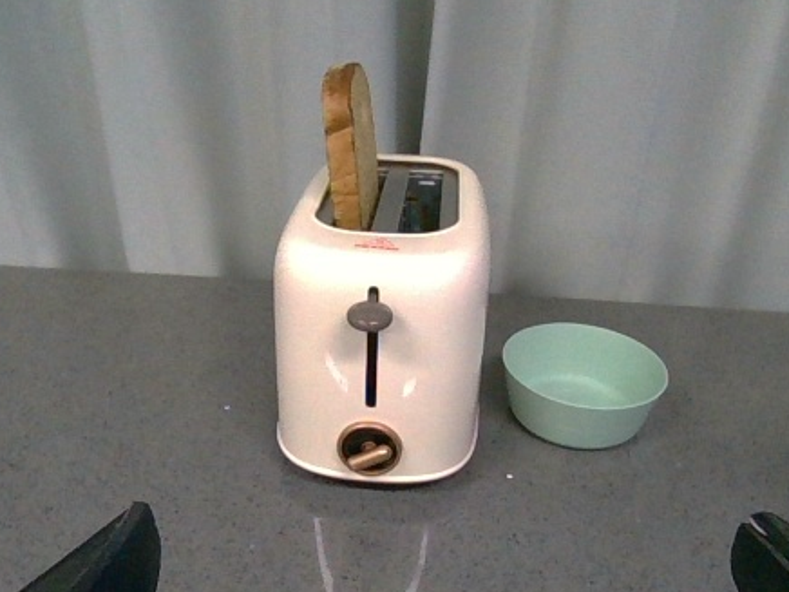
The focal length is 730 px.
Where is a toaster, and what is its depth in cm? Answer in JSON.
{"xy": [382, 303], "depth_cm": 38.9}
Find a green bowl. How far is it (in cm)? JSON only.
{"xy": [587, 384], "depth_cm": 58.4}
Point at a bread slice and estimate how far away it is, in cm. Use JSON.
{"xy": [346, 100], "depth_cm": 42.3}
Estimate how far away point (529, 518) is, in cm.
45.4
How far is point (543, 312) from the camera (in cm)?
71.8
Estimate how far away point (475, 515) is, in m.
0.457
